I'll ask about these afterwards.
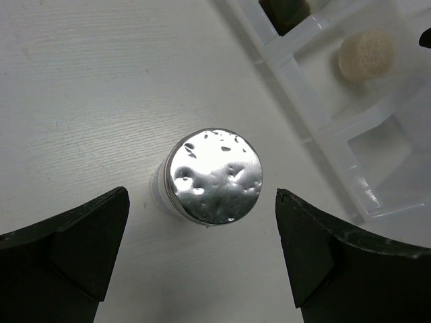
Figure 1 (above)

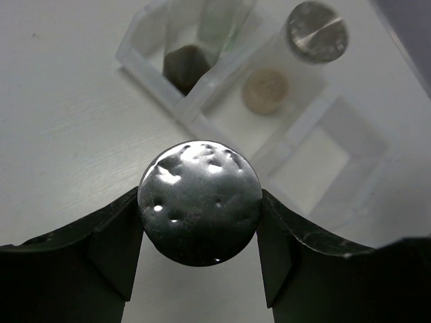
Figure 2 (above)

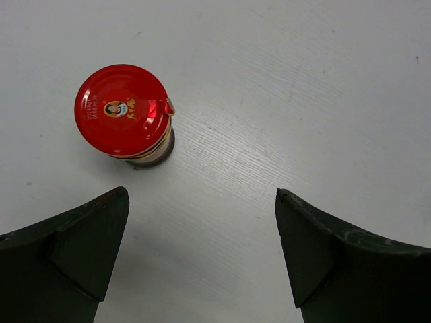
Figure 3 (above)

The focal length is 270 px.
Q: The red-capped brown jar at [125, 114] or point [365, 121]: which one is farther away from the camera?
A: point [365, 121]
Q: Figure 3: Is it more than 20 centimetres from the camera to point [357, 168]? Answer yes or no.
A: yes
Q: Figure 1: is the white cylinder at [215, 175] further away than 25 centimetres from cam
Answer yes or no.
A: no
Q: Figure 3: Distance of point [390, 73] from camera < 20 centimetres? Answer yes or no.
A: no
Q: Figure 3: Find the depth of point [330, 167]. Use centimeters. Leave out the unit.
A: 34
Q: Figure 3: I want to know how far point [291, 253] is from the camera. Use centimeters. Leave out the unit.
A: 12
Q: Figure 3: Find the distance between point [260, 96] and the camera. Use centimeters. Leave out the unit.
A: 34
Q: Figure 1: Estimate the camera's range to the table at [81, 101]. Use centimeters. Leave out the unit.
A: 27
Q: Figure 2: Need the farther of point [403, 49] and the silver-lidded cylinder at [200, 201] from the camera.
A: point [403, 49]
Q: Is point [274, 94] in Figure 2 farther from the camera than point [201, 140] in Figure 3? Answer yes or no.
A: yes
